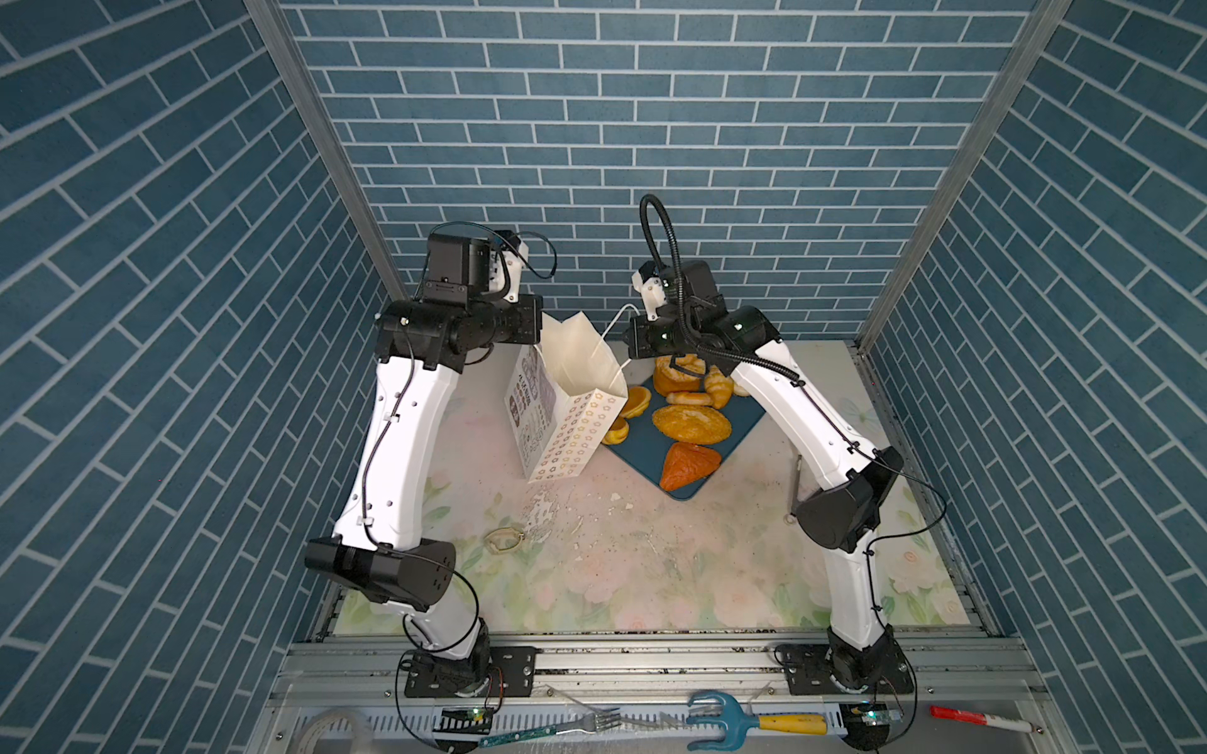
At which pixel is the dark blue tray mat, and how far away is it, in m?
(670, 445), 1.016 m
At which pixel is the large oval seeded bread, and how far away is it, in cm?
(672, 421), 101.8 cm
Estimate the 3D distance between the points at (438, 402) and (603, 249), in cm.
70.5
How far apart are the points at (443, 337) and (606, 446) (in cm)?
61.5
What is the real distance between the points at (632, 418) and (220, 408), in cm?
71.0
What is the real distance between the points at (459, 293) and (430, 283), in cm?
3.5
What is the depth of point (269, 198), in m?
0.755
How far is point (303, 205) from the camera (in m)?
0.830
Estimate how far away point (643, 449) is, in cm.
102.6
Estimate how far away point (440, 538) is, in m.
0.911
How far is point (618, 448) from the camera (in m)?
1.015
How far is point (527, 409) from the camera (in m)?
0.910
